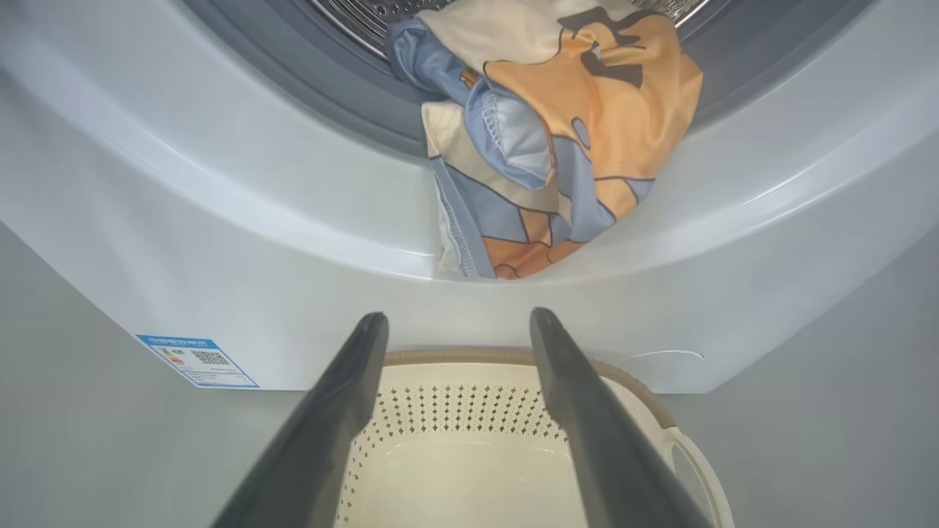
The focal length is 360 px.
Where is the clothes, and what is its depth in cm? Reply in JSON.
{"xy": [557, 138], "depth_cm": 13.8}
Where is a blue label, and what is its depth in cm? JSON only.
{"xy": [196, 359], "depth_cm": 31.6}
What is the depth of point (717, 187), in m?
0.201
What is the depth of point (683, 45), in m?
0.182
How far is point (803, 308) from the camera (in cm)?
27.1
